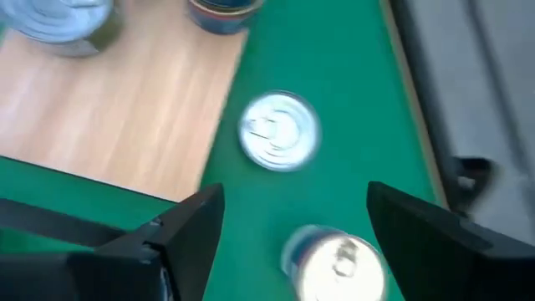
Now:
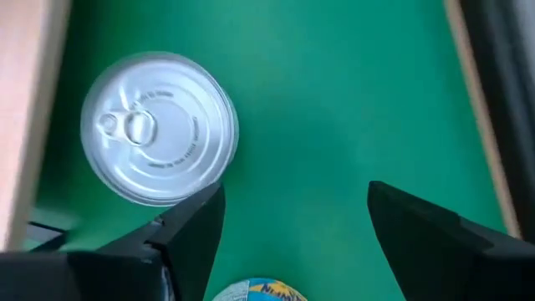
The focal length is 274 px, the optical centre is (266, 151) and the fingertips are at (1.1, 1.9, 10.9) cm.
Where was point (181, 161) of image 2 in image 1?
[289, 148]
